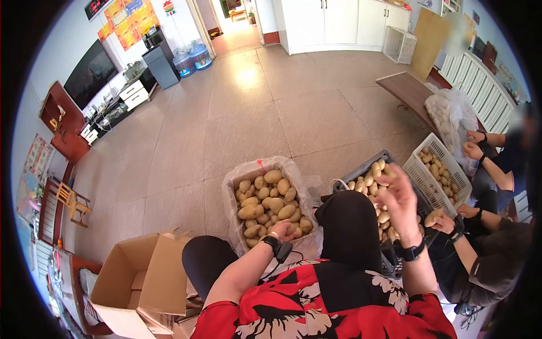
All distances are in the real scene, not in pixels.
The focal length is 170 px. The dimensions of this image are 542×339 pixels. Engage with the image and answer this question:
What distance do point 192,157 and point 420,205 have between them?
4.760ft

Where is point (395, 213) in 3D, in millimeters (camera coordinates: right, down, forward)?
(228, 76, 264)

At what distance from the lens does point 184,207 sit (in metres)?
1.011

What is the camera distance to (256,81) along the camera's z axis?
1.576 meters

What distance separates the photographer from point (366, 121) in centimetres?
114.2

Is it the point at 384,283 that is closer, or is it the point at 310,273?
the point at 384,283

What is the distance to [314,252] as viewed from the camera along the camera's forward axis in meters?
0.680

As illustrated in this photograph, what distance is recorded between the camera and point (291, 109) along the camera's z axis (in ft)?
4.217

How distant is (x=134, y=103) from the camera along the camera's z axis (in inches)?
68.50

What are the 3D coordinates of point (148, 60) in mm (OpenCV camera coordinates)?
(-1600, -1432, 1403)

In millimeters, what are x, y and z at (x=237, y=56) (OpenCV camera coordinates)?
(-521, -1615, 1963)

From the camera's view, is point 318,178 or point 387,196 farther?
point 318,178

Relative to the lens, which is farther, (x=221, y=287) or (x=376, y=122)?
(x=376, y=122)

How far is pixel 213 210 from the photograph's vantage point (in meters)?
0.981

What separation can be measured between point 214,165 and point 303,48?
1673 mm

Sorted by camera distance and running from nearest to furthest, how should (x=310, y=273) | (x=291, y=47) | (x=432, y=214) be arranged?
(x=310, y=273) < (x=432, y=214) < (x=291, y=47)

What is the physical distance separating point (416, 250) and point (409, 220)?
7.2cm

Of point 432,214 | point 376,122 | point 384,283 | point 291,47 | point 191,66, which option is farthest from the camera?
point 191,66

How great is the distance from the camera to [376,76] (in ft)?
4.464

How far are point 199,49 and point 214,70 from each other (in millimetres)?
396

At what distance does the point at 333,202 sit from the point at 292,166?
0.386 metres

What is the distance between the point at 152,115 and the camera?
1667 millimetres

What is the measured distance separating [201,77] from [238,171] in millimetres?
1736
